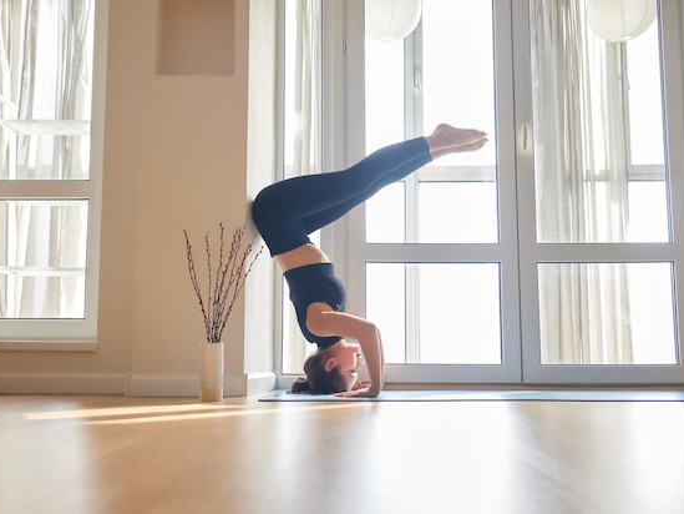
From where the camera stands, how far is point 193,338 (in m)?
3.36

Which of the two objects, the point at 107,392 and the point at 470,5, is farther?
the point at 470,5

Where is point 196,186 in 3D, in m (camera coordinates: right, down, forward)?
(-0.70, -0.34, 3.42)

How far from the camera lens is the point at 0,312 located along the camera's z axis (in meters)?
3.79

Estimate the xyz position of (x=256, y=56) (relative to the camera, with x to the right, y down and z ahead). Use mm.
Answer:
(-439, -1020, 3631)

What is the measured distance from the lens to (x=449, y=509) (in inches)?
41.1

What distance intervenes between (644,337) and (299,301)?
76.2 inches

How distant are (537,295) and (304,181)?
1444mm

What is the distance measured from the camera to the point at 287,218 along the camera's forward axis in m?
3.45

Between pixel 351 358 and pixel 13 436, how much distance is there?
67.6 inches

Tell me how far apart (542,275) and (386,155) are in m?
1.14

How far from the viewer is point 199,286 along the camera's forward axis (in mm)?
3359

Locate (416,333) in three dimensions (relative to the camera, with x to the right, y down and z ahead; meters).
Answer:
(0.41, 0.42, 3.93)

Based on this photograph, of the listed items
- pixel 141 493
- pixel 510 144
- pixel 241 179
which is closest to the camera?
pixel 141 493

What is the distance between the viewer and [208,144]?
3.45 metres

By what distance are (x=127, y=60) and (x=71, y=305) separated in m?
1.32

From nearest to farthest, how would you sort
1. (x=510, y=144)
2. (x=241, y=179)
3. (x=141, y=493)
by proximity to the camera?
1. (x=141, y=493)
2. (x=241, y=179)
3. (x=510, y=144)

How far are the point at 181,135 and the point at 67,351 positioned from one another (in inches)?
47.2

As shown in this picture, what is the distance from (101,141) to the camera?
387cm

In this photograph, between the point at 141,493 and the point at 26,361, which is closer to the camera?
the point at 141,493

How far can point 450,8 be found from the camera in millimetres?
4169

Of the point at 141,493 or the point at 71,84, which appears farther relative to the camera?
the point at 71,84

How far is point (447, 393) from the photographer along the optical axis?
342cm
